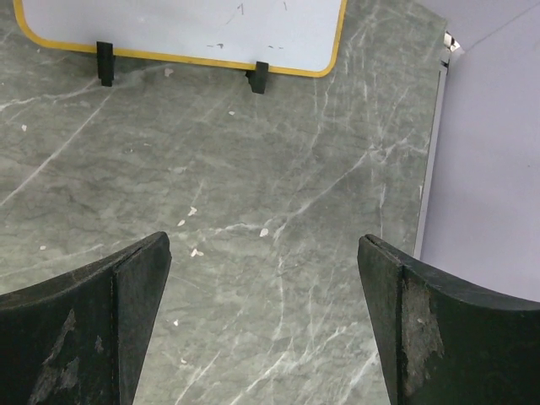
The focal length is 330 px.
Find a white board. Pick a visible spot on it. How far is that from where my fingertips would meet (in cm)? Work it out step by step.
Where the fingertips would meet: pixel (269, 237), depth ~ 14.9 cm
White board: pixel (291, 35), depth ~ 34.7 cm
Forward = object depth - fingertip depth = 34.7 - 14.9 = 19.8 cm
Right of the fingertips ~ 1.9 cm
Down from the fingertips ~ -18.9 cm
Total distance = sqrt(forward**2 + right**2 + down**2) = sqrt(19.8**2 + 1.9**2 + (-18.9)**2) = 27.4 cm
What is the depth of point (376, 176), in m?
0.413
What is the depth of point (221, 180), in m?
0.346
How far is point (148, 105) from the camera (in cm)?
33.2
